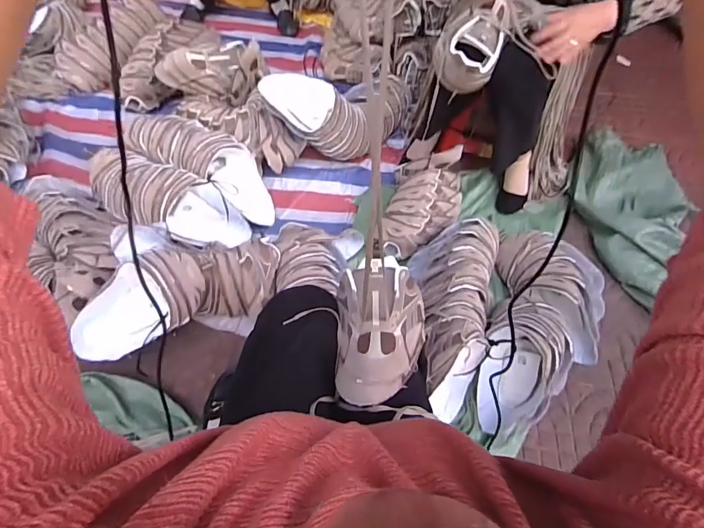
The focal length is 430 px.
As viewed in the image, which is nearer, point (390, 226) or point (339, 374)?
point (339, 374)

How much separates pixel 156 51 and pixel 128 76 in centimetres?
14.5

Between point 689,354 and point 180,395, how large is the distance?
980 millimetres

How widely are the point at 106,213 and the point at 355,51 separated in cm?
103.4

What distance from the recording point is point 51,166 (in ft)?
4.43

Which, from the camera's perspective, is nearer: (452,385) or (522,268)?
(452,385)

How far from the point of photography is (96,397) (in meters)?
0.89

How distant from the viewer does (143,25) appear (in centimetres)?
161.7

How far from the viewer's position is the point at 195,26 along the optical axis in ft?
5.25

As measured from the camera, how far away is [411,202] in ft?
3.75

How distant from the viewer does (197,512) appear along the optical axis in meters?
0.20

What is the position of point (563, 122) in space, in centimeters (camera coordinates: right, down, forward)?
(62.1, -41.6, 124.8)

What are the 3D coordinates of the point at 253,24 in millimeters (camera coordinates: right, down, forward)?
(-450, -1088, 1935)

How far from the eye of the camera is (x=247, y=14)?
6.360ft

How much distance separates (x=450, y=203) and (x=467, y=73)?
0.37 m

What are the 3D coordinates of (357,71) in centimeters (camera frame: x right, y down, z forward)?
(1.9, -72.3, 159.7)

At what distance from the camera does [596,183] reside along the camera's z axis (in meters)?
1.40

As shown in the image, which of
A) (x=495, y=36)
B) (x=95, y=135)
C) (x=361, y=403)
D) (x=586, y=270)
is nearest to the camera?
(x=361, y=403)

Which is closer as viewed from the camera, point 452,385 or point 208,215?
point 452,385

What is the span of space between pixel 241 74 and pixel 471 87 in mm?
725

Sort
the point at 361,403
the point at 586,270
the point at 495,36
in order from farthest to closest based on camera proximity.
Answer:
the point at 586,270, the point at 495,36, the point at 361,403

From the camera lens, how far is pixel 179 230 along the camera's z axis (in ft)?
3.80

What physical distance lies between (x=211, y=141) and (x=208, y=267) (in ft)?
1.27
